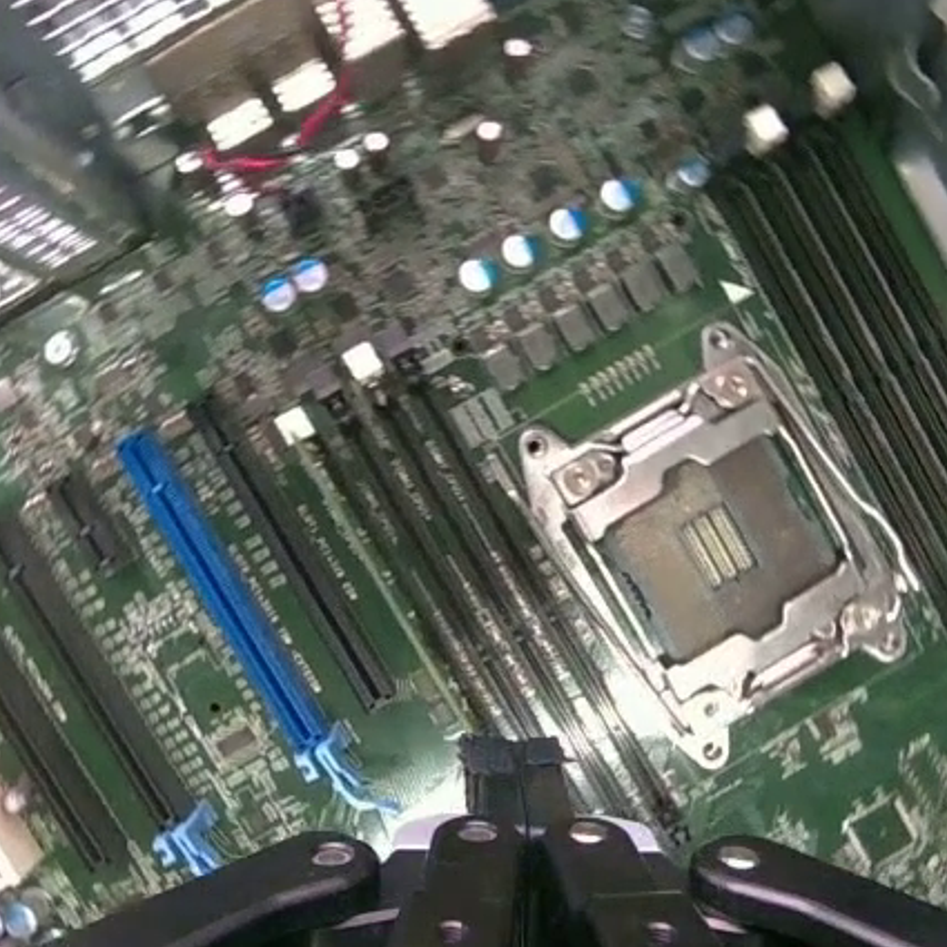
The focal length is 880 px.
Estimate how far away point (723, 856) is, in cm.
10.2
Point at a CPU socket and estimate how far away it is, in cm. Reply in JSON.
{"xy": [709, 529], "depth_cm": 23.3}
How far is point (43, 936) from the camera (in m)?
0.23
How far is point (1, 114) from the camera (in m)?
0.15
